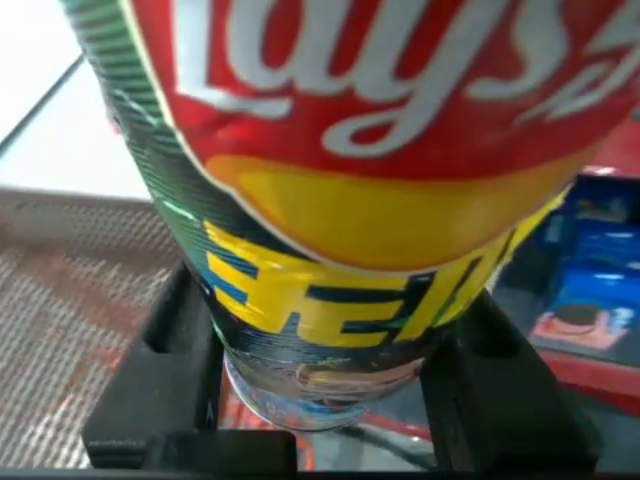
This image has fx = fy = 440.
Is the point at <639, 338> located more distant from the camera compared to the point at <376, 311>? Return a boolean. Answer: True
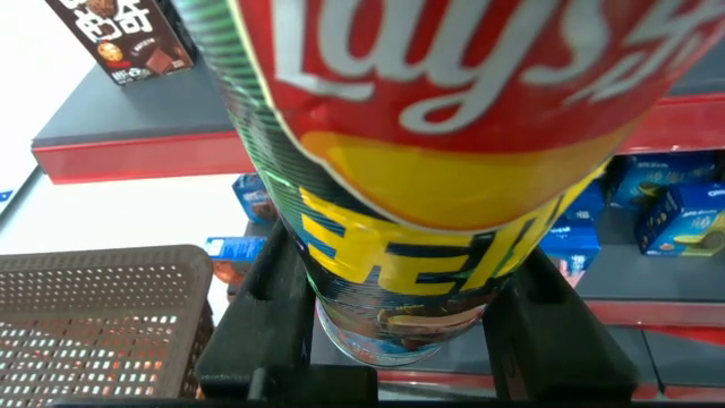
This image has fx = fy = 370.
Is the point at <163, 167> located more distant from the camera compared to the point at <583, 35>? Return a boolean. Answer: True
